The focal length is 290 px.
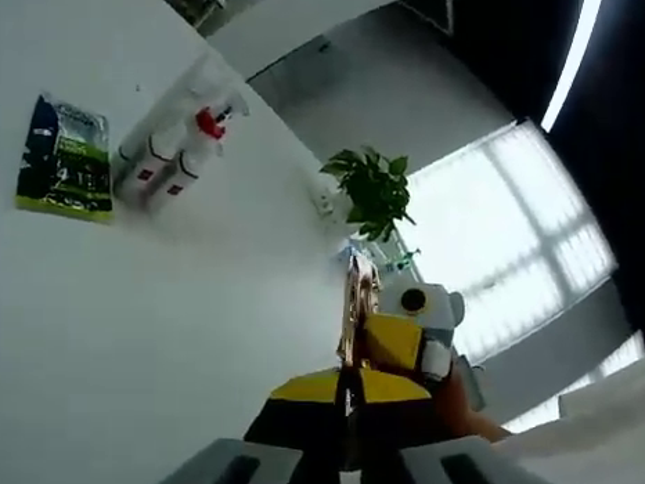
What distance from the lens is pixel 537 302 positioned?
192.9 cm

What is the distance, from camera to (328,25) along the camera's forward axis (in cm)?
225.4

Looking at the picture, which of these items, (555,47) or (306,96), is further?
(306,96)

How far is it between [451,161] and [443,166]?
0.097 m

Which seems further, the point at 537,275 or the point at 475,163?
the point at 475,163

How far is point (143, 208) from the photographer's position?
304 mm

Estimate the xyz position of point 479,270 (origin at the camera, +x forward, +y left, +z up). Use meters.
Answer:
(2.158, -1.288, -0.241)

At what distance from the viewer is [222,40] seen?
204.2cm

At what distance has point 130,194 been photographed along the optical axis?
0.893ft

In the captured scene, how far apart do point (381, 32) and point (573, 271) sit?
3338 millimetres

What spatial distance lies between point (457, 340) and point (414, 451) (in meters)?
2.451

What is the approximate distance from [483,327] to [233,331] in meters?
2.300

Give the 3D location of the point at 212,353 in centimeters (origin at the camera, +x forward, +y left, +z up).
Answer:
(30.1, 12.7, -12.7)

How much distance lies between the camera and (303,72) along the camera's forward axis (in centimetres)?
304.2

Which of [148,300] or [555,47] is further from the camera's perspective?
[555,47]

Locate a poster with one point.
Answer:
(64, 158)

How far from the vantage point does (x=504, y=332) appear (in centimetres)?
198.8

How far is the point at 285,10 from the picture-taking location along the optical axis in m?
1.976
